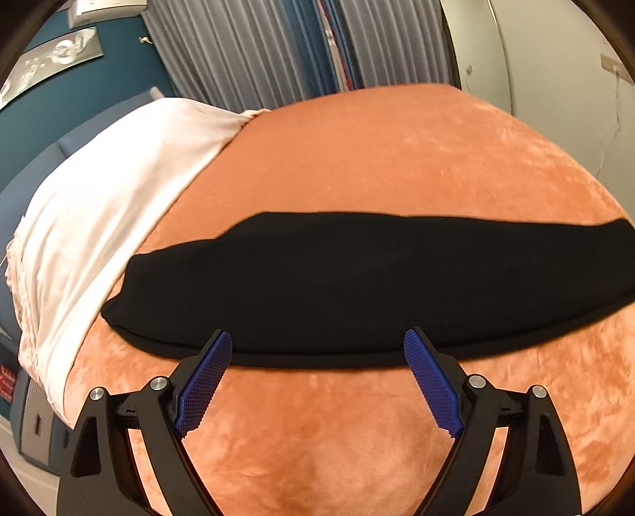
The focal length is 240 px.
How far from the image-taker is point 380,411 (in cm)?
16.2

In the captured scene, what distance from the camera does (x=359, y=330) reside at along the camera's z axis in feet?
0.66

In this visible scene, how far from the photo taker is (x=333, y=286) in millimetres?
230

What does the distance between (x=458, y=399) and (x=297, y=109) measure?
1.39m

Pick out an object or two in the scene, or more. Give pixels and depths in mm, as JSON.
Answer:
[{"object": "black pants", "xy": [337, 286], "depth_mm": 229}, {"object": "orange bed cover", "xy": [357, 159], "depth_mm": 476}]

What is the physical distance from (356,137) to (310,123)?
1.073ft

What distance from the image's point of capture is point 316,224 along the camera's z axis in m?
0.30

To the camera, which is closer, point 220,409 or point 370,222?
point 220,409

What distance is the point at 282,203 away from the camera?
1.399ft

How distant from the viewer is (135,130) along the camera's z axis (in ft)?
1.99

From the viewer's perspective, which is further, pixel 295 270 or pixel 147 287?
pixel 147 287

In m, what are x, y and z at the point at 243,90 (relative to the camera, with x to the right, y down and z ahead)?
(-0.639, -1.511, 1.616)

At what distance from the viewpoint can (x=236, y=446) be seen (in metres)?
0.16

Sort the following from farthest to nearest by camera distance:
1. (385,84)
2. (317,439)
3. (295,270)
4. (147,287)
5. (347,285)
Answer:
(385,84) > (147,287) > (295,270) > (347,285) > (317,439)

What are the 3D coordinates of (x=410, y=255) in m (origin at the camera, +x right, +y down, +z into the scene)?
(0.092, -0.012, 0.232)

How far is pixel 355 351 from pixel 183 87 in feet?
8.40

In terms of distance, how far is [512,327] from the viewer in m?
0.16

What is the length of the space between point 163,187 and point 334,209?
62.7cm
